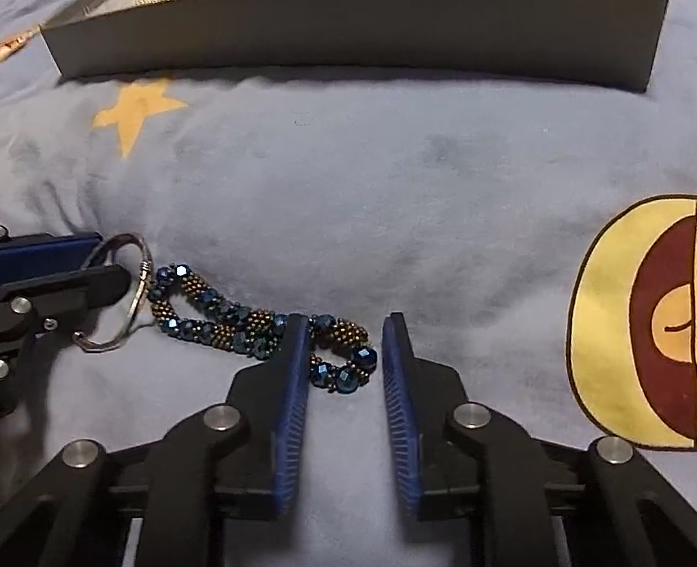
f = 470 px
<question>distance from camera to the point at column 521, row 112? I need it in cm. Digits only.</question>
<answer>12.5</answer>
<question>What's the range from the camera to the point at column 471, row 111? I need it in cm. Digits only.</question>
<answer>13.0</answer>
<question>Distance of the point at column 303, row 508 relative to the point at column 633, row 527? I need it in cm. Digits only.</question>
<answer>7.8</answer>
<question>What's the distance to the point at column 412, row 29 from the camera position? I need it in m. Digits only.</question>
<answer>0.133</answer>
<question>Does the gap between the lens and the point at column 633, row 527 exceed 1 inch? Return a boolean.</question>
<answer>true</answer>
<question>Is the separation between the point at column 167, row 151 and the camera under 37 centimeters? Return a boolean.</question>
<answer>true</answer>
